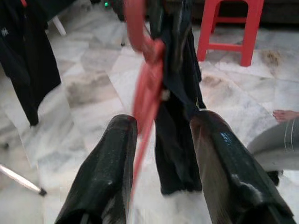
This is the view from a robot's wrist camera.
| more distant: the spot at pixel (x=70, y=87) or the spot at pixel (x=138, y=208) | The spot at pixel (x=70, y=87). |
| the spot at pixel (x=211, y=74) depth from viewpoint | 44.7 inches. |
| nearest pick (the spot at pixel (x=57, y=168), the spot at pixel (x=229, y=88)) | The spot at pixel (x=57, y=168). |
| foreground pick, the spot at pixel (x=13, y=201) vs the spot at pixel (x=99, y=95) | The spot at pixel (x=13, y=201). |
